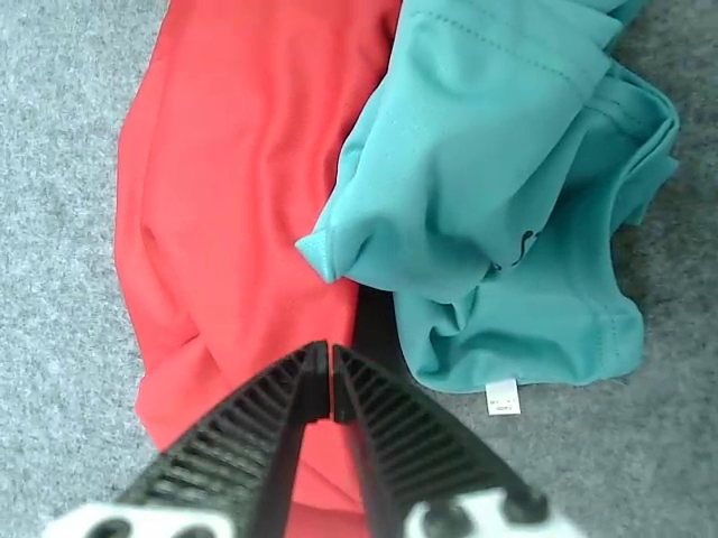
Q1. How much distance separates the camera from the spot at 235,307?
A1. 20.8 cm.

Q2. In this picture, how far from the camera is the teal shirt at 516,191?
A2. 14.3 cm.

Q3. The red shirt at 237,191 closer than 10 cm to the lens? Reply YES or NO.
A3. NO.

Q4. Distance of the red shirt at 237,191 relative to the spot at 594,131?
A4. 13.8 cm.

Q5. How far is the spot at 60,216 from where the picture was taken?
A5. 29.5 cm.

Q6. How much distance separates the camera from the spot at 325,50?
A6. 20.4 cm.

Q7. Which object has the greater depth, the spot at 148,327 or the spot at 605,344?
A7. The spot at 148,327.

Q8. How far off is the teal shirt at 516,191 from the spot at 605,344?
A8. 10.8 cm.

